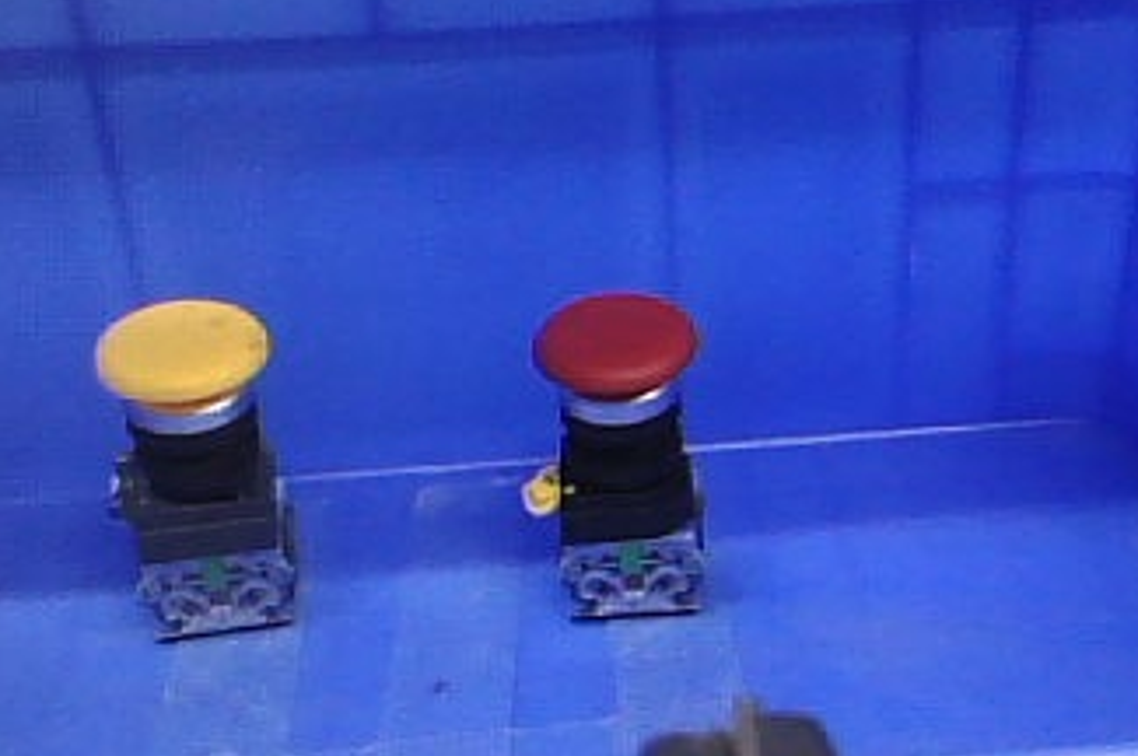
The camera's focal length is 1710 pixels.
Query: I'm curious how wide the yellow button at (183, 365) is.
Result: 3.8 centimetres or so.
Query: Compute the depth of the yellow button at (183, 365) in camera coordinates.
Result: It's 38.1 centimetres away.
